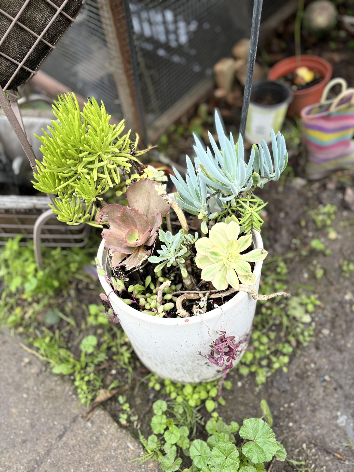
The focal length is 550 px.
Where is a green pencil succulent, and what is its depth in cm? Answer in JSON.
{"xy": [81, 157], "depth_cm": 87.0}
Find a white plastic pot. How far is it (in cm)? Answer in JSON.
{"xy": [183, 333], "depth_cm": 88.5}
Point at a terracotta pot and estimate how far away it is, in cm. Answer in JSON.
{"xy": [305, 93], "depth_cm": 158.5}
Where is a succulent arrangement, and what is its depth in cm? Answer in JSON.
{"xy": [160, 215], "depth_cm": 88.1}
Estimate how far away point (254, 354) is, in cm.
119.3
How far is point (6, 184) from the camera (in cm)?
141.4
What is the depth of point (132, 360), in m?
1.21
